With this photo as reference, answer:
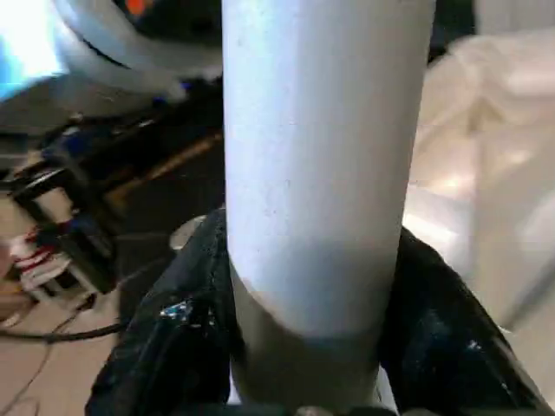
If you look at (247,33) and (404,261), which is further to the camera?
(404,261)

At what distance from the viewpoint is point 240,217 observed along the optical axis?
74 millimetres

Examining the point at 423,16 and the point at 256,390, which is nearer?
the point at 423,16

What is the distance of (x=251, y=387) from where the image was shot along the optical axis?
0.280 feet

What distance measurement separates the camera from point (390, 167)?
6.8 centimetres

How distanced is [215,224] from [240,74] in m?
0.041

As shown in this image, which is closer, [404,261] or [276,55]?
[276,55]

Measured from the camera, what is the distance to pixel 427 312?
0.073 metres

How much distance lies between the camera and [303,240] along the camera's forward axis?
0.069m

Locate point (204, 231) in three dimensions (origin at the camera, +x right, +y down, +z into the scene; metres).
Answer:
(-0.019, 0.005, 0.090)

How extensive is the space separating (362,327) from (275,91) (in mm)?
55

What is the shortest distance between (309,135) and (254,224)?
0.071 feet

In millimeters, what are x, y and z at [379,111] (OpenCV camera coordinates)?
(19, -19, 63)

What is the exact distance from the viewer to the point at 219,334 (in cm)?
7.5

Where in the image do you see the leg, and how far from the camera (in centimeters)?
(325, 157), 6.4 centimeters

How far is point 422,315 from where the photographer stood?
7.4cm

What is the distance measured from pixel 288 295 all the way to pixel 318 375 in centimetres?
2.3

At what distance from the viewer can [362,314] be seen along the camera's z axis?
0.255ft
